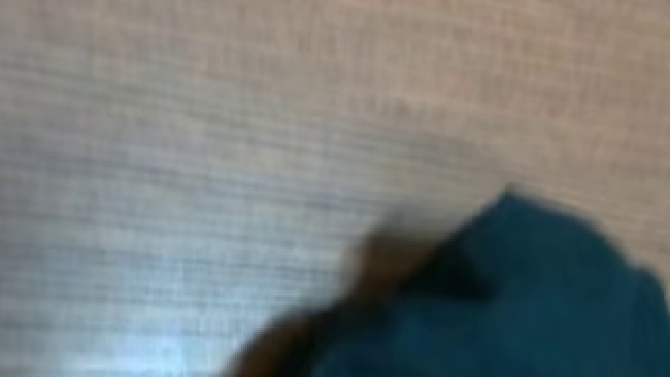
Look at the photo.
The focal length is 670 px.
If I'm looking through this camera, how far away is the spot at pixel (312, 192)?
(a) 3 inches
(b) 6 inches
(b)

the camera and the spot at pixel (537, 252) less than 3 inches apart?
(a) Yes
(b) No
(b)

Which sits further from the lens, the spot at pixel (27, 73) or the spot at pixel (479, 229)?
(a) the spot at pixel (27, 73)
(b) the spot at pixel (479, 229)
(b)

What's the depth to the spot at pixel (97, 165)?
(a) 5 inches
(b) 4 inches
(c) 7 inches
(a)

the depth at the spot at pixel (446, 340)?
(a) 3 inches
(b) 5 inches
(b)

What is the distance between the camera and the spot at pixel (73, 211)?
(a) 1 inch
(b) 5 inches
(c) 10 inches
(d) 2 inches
(b)

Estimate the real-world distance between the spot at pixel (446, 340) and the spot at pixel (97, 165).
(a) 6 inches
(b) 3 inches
(b)

